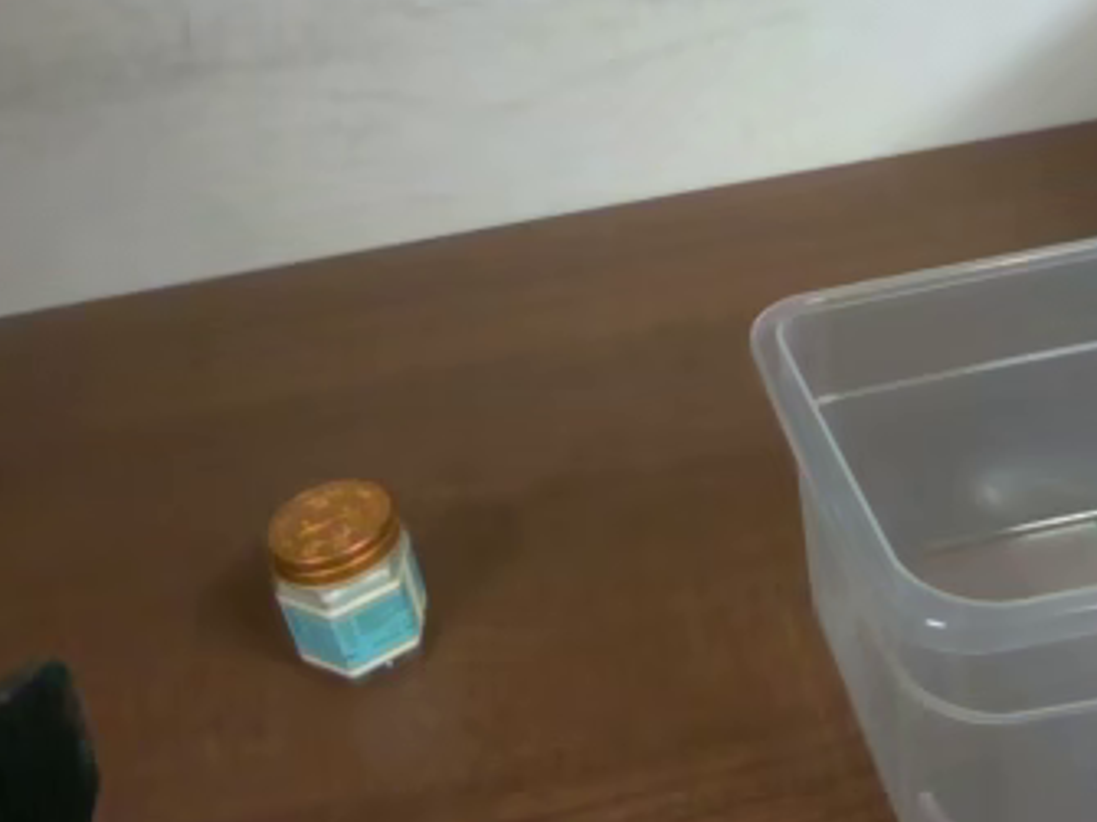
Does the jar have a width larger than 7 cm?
No.
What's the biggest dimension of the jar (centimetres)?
About 6.0 cm.
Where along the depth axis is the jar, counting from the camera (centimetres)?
About 31.6 cm.
